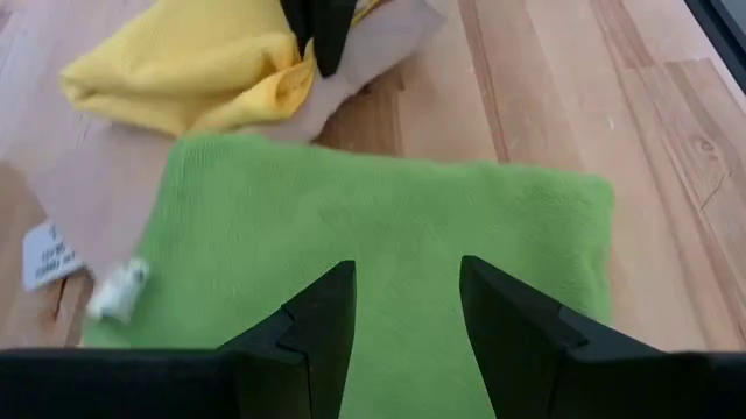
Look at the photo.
Operator: To aim straight at the pale beige cloth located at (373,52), how far up or down in the gripper's own frame should the gripper travel? (in inches) Round it. Answer in JSON. Use signs: + is up.
Robot: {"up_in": 3}
Operator: sideways move needed to align with the small white tag? (in inches) Round it. Answer in JSON. Count right as positive.
Robot: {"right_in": -8}
Operator: What is the projected distance from the fingertips to the small white tag along the approach direction? (in inches) Round it. Answer in JSON.
Robot: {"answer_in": 4}
Operator: Can you confirm the pale beige cloth lies to the right of the end effector? Answer in JSON.
Robot: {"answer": false}
